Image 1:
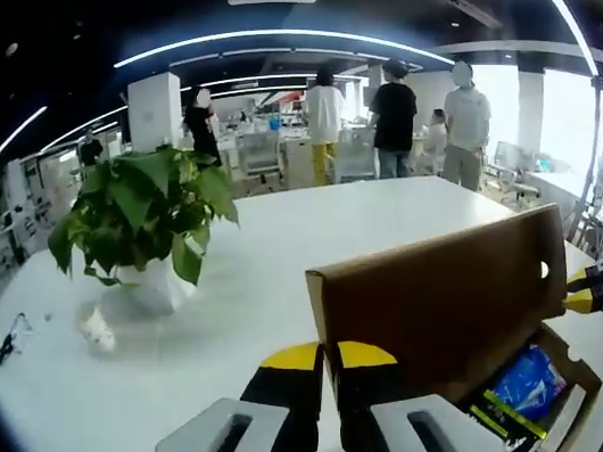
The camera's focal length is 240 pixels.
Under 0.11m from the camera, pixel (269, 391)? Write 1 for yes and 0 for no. 1
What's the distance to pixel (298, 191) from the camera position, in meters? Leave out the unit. 0.97
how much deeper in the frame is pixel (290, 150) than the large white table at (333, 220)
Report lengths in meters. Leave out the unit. 2.19
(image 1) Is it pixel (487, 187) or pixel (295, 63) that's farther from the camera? pixel (295, 63)
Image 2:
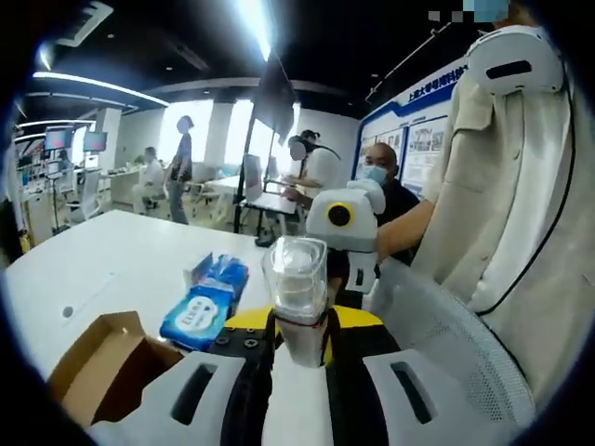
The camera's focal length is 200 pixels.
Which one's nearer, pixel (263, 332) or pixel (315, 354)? pixel (263, 332)
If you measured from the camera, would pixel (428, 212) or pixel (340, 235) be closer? pixel (340, 235)
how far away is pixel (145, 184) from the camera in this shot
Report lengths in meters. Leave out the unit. 2.27
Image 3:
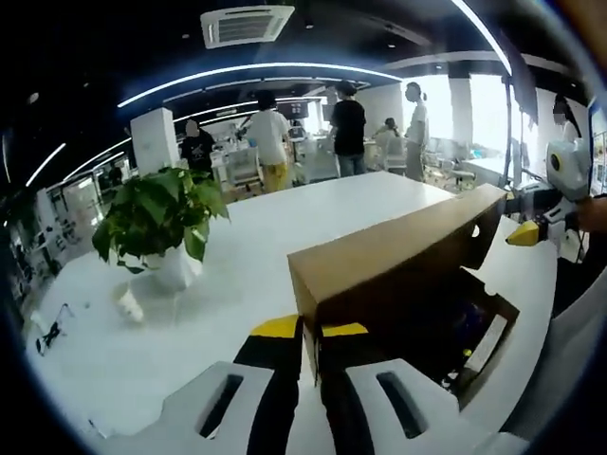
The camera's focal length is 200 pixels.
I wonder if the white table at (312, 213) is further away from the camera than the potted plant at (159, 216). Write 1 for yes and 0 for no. 1
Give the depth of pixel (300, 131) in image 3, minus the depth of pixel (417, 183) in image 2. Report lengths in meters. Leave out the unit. 1.29
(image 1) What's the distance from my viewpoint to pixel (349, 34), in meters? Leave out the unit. 3.19
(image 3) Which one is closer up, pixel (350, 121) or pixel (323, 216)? pixel (323, 216)
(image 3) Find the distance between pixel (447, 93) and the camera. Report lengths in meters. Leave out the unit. 3.22
